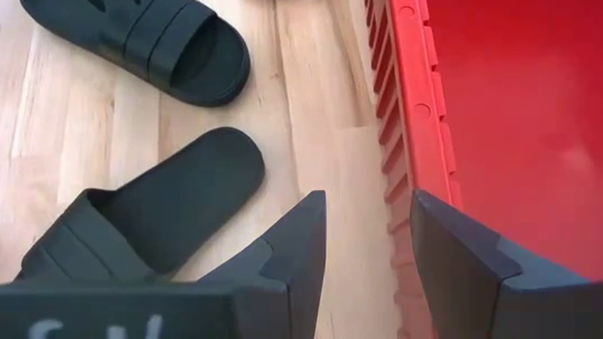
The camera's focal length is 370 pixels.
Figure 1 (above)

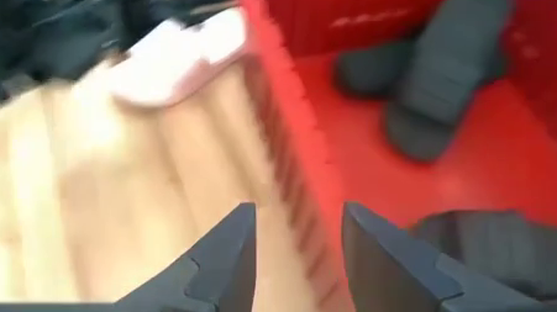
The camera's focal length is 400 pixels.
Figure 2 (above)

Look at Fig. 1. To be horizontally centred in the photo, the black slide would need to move right.
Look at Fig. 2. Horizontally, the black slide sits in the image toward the right.
